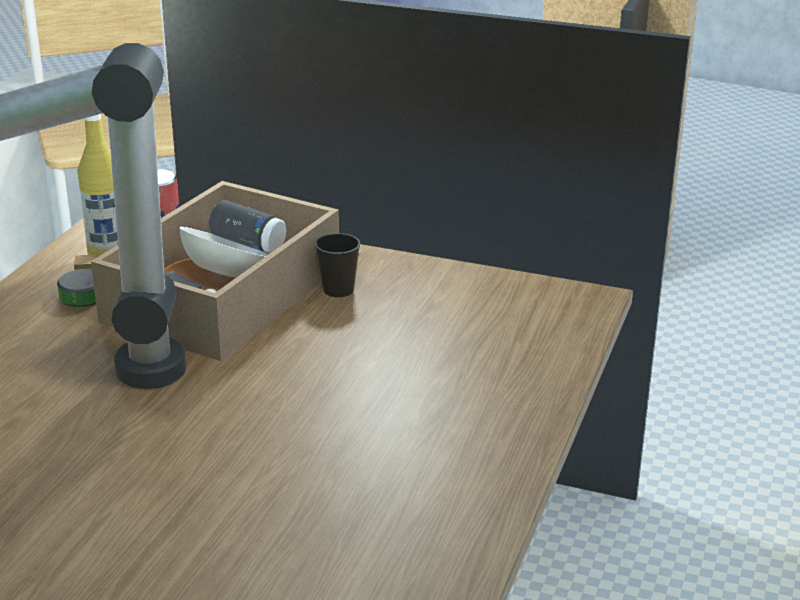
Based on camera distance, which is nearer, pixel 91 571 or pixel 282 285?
pixel 91 571

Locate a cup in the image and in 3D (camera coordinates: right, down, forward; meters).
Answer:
(338, 263), at (-0.109, -0.064, 2.347)

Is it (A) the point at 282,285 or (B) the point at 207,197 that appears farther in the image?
(B) the point at 207,197

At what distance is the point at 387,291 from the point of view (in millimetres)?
2411

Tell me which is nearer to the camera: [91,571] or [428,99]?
[91,571]

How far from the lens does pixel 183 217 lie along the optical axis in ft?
8.00

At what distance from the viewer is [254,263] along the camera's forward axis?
7.529ft

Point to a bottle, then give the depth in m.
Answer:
[97, 190], 2.406 m

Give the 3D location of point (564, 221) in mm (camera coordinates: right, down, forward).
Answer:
(342, -163, 2761)

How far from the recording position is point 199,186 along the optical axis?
3036 mm

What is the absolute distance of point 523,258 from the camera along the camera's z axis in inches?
111.60

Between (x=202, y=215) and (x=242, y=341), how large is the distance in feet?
1.15

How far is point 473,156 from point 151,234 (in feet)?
3.06

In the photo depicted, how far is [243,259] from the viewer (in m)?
2.27

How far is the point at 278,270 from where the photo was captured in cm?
229.4

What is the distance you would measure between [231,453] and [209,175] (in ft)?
3.84

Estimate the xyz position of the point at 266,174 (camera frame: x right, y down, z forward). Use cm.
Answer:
(-29.7, -27.9, 295.8)

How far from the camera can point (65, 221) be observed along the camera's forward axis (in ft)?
11.96

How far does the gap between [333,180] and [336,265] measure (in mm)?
593
